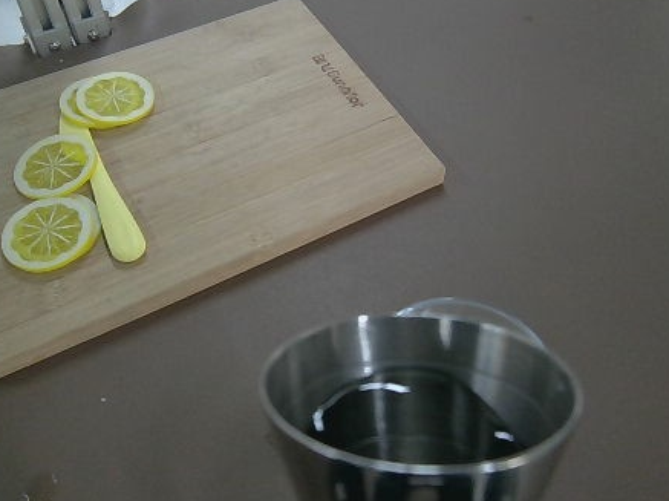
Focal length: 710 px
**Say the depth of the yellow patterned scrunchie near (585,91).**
no yellow patterned scrunchie in view

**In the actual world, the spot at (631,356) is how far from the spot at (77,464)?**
33 centimeters

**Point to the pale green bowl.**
pale green bowl not visible

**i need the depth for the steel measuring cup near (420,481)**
20 centimeters

